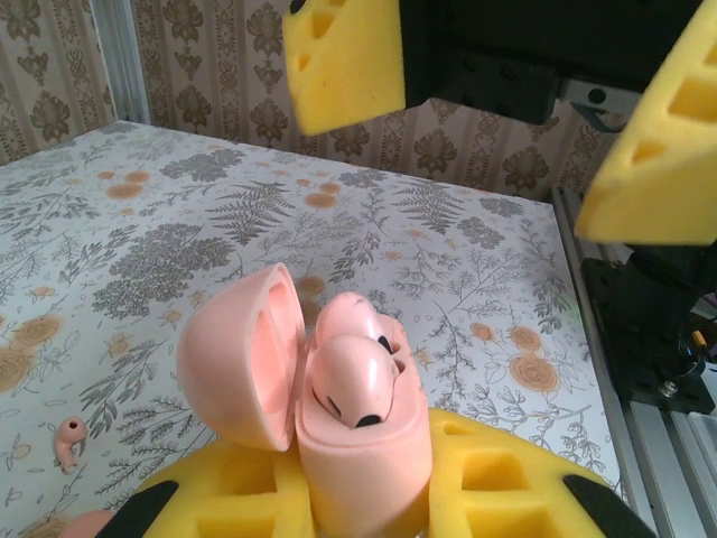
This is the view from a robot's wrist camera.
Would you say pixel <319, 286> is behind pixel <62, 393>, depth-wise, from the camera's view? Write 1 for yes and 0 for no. 1
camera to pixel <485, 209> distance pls 59.1 cm
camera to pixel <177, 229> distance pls 47.4 cm
